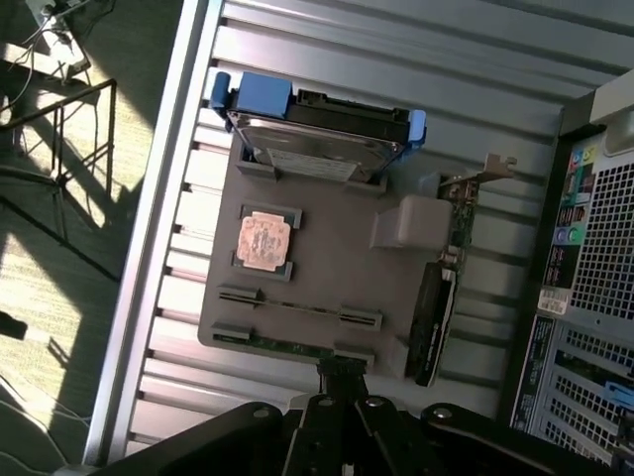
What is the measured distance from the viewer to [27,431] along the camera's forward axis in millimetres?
1197

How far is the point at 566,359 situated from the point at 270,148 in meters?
0.298

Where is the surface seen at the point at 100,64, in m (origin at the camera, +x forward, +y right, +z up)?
(1.188, -0.663, 0.548)

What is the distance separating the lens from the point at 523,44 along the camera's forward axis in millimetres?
368

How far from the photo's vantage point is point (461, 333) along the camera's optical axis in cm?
36.8

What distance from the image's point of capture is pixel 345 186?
333 millimetres

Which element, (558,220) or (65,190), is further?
(65,190)

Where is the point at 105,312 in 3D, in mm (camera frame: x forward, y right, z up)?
(1189, -646, -214)

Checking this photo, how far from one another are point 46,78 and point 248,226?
1234mm

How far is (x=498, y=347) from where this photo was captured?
1.205ft

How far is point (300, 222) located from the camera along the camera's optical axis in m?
0.355

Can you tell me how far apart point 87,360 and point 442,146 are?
4.100ft

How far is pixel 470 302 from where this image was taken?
36.9 centimetres

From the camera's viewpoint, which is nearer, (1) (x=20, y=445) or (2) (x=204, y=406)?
(2) (x=204, y=406)

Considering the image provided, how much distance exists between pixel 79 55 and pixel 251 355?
1.225 m

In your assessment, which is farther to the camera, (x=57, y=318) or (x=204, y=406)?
(x=57, y=318)

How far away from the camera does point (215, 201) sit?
1.192 ft

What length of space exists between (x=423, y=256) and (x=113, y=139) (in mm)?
1149

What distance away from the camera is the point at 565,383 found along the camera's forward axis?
0.322m

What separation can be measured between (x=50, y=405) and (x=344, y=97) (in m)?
1.348

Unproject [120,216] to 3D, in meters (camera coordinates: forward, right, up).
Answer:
(1.188, -0.599, 0.081)
